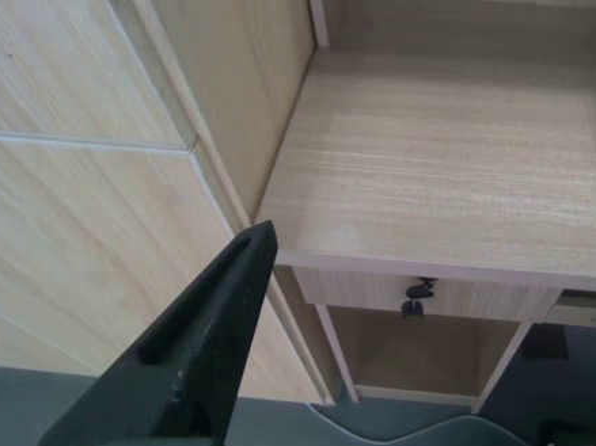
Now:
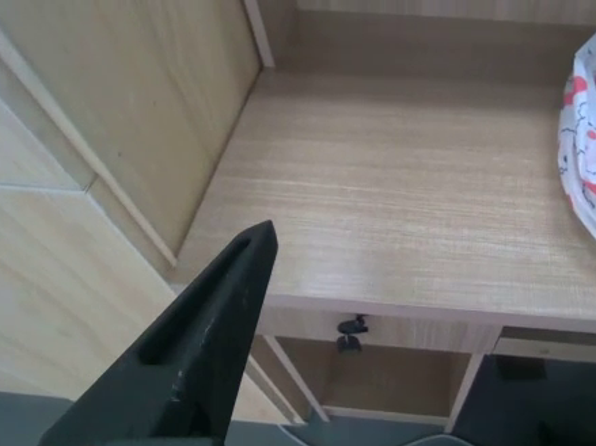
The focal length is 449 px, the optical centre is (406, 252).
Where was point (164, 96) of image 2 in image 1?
[248, 67]
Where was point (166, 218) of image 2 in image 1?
[245, 185]
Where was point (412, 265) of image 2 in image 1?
[479, 231]
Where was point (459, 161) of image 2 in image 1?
[515, 136]
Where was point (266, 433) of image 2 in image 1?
[296, 413]
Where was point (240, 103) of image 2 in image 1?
[300, 81]
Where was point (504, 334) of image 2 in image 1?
[559, 300]
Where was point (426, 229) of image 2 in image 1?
[490, 198]
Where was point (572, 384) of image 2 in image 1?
[594, 366]
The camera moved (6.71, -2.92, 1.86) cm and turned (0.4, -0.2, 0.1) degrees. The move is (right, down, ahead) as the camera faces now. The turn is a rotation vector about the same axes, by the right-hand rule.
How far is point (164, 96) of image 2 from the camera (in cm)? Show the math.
Same point in image 1: (248, 67)
Lens distortion: small
Corrected for the turn = (248, 67) rotated by (-0.4, 0.2, -0.1) degrees = (250, 71)
Disparity in x = 250 − 164 = 86 px
Pixels from centre = 250 − 406 = -156 px
Depth = (focal length × move right − pixels from centre × move ahead) ÷ disparity = (449 × 6.71 − (-156) × 1.86) ÷ 86 = (3012.79 − (-290.16)) ÷ 86 = 3302.95 ÷ 86 = 38.4 cm
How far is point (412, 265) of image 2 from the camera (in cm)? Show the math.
Same point in image 1: (479, 231)
Lens distortion: small
Corrected for the turn = (479, 231) rotated by (-0.4, 0.2, -0.1) degrees = (481, 234)
Disparity in x = 481 − 412 = 69 px
Pixels from centre = 481 − 406 = 75 px
Depth = (focal length × move right − pixels from centre × move ahead) ÷ disparity = (449 × 6.71 − 75 × 1.86) ÷ 69 = (3012.79 − 139.5) ÷ 69 = 2873.29 ÷ 69 = 41.6 cm
